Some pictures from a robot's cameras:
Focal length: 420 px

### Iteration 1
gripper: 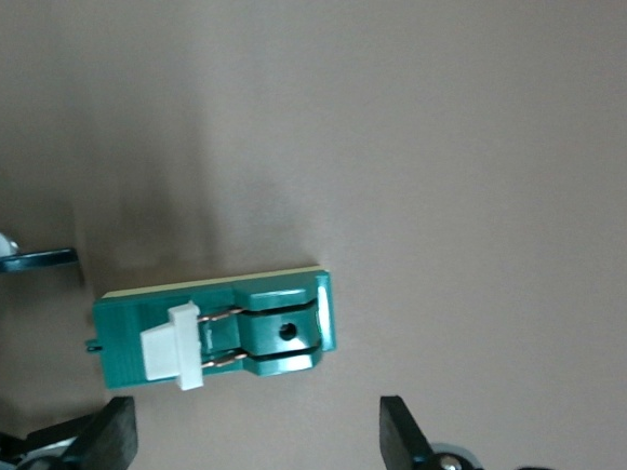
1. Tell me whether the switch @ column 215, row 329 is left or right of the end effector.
left

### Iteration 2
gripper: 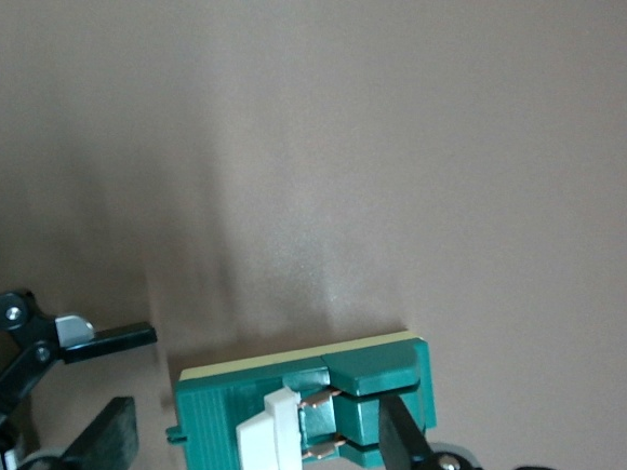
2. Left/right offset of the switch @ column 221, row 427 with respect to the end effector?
left by 0.017 m
